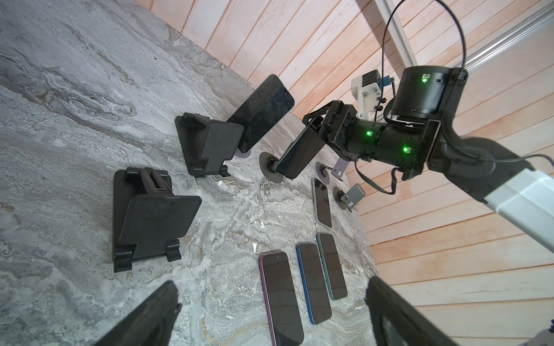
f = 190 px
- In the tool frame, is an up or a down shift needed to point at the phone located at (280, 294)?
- Down
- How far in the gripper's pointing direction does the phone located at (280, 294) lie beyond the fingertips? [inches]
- About 6.6 in
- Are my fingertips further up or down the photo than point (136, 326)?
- Up
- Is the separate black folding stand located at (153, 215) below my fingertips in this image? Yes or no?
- No
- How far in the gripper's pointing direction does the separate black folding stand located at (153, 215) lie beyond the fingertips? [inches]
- About 4.1 in
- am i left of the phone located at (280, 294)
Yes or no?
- Yes
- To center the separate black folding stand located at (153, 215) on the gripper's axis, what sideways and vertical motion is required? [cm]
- Left by 12.0 cm, then down by 3.4 cm
